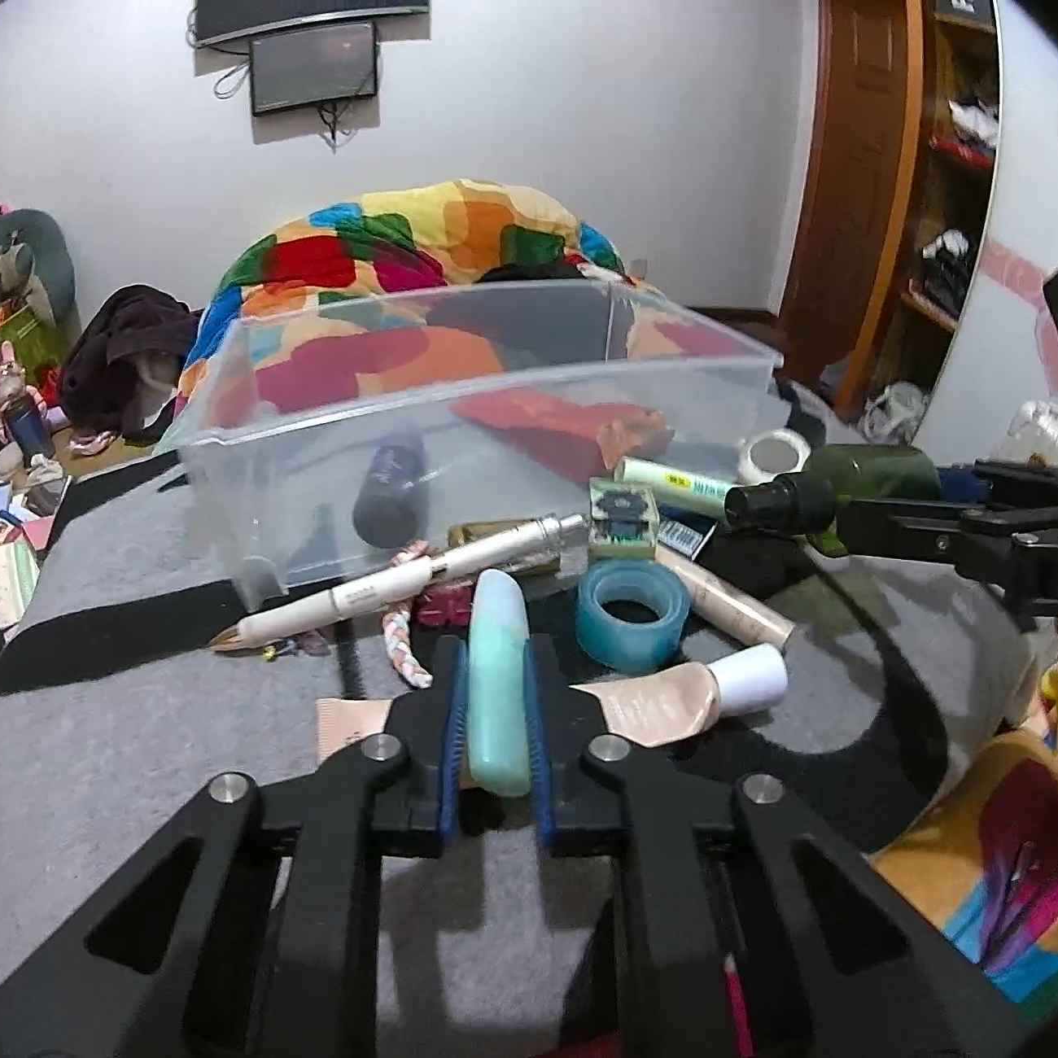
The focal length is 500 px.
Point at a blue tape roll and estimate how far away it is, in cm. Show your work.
Position in the image: (632, 607)
Endpoints: (574, 618), (688, 618)
Size in the image = 688 - 574 = 114 px
Actual size ≈ 3.8 cm
Distance from the camera = focal length · actual size / size in the image = 500 · 3.8 / 114 = 16.7 cm
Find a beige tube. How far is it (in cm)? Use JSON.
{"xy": [677, 692], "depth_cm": 13.6}
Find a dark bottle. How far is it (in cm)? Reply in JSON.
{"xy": [392, 489], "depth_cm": 17.8}
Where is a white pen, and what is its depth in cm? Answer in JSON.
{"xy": [408, 583], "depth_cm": 16.8}
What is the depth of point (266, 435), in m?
0.14
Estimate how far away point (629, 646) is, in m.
0.15
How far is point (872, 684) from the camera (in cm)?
14.4
